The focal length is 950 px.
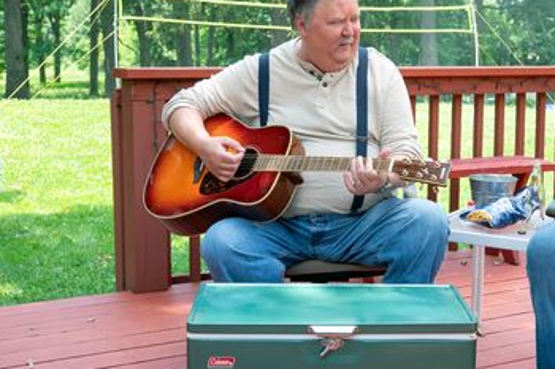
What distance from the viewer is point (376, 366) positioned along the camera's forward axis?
211 cm

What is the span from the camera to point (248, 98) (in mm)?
2819

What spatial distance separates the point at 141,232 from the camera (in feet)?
12.2

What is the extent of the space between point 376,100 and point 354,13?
272mm

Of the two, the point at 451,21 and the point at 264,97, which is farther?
the point at 451,21

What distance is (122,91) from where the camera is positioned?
12.0ft

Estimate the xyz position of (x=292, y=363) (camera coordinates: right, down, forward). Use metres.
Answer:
(0.03, 0.40, 2.11)

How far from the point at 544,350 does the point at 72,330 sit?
1.74 metres

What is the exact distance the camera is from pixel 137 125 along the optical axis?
363 centimetres

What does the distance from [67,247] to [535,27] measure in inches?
831

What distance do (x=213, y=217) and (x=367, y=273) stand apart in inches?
18.8

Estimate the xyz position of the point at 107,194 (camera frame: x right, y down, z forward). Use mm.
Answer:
(-1350, 74, 7665)

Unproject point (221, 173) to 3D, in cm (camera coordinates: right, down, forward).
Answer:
(-16, -3, 269)

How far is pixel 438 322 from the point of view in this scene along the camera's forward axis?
6.86ft

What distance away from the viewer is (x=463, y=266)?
13.8 ft

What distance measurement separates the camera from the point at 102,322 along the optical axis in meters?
3.44

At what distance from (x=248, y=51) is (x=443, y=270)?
770 inches

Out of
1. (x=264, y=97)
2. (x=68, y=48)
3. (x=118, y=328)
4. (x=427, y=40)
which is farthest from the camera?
(x=68, y=48)

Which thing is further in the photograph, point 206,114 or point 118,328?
point 118,328

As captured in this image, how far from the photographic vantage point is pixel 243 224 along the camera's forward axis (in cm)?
267

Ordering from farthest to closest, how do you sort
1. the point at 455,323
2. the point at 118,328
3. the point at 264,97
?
1. the point at 118,328
2. the point at 264,97
3. the point at 455,323

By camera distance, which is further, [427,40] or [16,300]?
[427,40]

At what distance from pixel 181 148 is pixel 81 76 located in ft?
108
